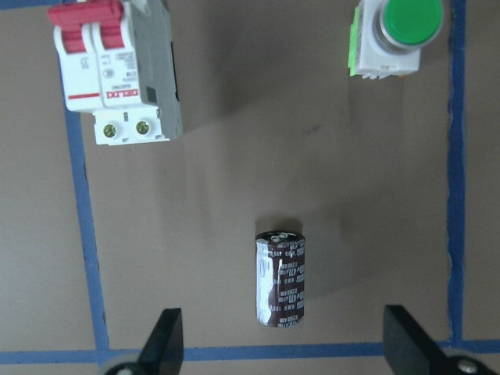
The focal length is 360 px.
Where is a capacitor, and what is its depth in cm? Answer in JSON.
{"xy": [280, 248], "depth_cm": 20.5}
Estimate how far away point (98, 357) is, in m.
0.254
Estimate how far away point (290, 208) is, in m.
0.231
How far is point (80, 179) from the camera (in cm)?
23.6
